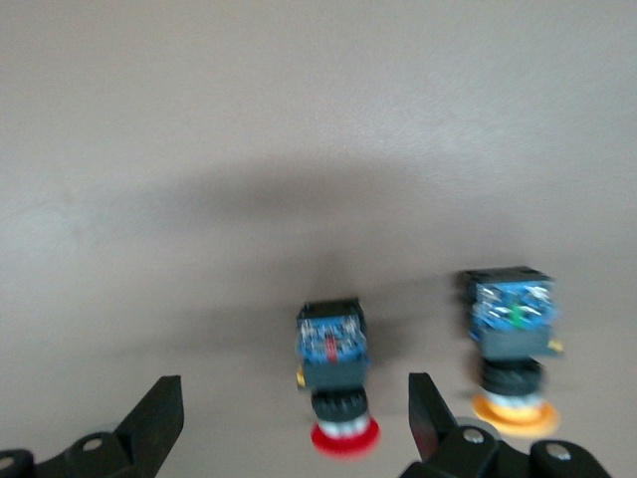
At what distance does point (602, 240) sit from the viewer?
0.20 metres

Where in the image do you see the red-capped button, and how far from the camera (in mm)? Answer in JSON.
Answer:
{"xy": [335, 370], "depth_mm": 195}

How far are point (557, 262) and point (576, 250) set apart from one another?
0.01 metres

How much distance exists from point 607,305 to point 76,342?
31.2 centimetres

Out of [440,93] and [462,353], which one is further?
[462,353]

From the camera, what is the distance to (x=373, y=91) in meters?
0.19

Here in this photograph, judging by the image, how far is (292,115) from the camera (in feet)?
0.66

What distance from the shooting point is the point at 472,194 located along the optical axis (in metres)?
0.20

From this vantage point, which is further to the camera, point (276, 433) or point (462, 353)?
point (276, 433)

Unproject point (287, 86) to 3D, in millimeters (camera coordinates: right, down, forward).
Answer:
(-17, -80, 199)

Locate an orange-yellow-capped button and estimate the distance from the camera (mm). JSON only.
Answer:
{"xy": [508, 334], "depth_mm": 182}

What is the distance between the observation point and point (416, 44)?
0.616ft

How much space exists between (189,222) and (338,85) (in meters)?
0.11

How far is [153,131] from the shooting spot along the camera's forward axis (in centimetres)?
21.1

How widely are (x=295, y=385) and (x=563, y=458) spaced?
16.2 centimetres

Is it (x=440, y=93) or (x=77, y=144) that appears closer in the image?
(x=440, y=93)

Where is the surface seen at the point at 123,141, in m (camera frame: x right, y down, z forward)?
(-0.110, -0.055, 0.215)

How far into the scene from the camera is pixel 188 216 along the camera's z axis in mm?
219

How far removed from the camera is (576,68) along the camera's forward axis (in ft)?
0.60
